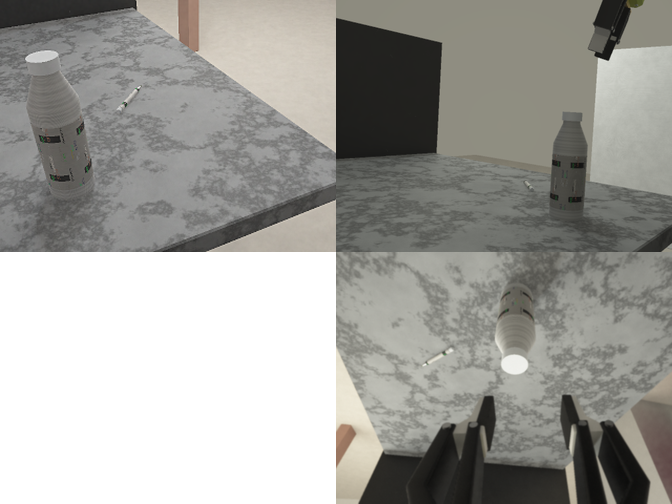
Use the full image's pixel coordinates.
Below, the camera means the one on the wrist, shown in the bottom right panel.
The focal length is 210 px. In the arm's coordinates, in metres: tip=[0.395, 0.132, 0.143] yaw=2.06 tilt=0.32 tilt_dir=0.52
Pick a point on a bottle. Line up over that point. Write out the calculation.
Bottle: pixel (515, 327)
Where the gripper would land: (524, 276)
Error right in the picture ≈ -0.012 m
Error up in the picture ≈ -0.013 m
Picture right, in the arm's axes = (cos(yaw), sin(yaw)) = (cos(2.06), sin(2.06)) = (-0.470, 0.883)
Picture up, in the arm's axes = (-sin(yaw), cos(yaw)) = (-0.883, -0.470)
Move = error right × picture right + error up × picture up = -0.012 × (-0.470, 0.883) + (-0.013) × (-0.883, -0.470) = (0.017, -0.004) m
Target = tip + move = (0.395, 0.132) + (0.017, -0.004) = (0.412, 0.128) m
Length of the move = √(0.017² + (-0.004)²) = 0.017 m
Lined up to begin with (within 0.02 m)? 0.017 < 0.02, so yes
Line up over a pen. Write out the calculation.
Pen: pixel (439, 356)
Where the gripper would land: (524, 276)
Error right in the picture ≈ -0.174 m
Error up in the picture ≈ -0.149 m
Picture right, in the arm's axes = (cos(yaw), sin(yaw)) = (cos(2.06), sin(2.06)) = (-0.470, 0.883)
Picture up, in the arm's axes = (-sin(yaw), cos(yaw)) = (-0.883, -0.470)
Move = error right × picture right + error up × picture up = -0.174 × (-0.470, 0.883) + (-0.149) × (-0.883, -0.470) = (0.213, -0.084) m
Target = tip + move = (0.395, 0.132) + (0.213, -0.084) = (0.608, 0.048) m
Length of the move = √(0.213² + (-0.084)²) = 0.229 m
Lined up to begin with (within 0.02 m)? 0.229 ≥ 0.02, so no
